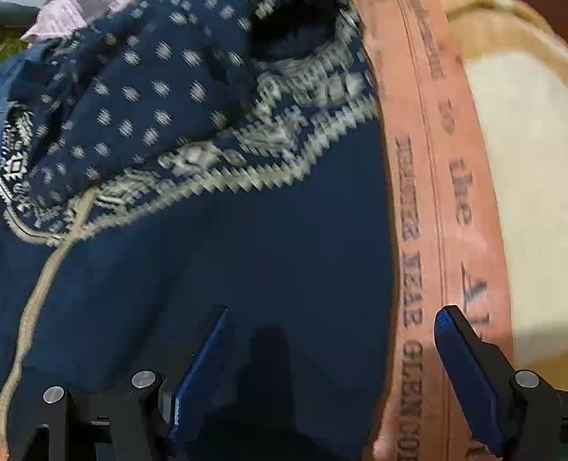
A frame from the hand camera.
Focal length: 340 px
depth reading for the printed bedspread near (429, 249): 14 centimeters
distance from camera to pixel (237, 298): 13 centimeters
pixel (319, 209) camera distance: 15 centimeters
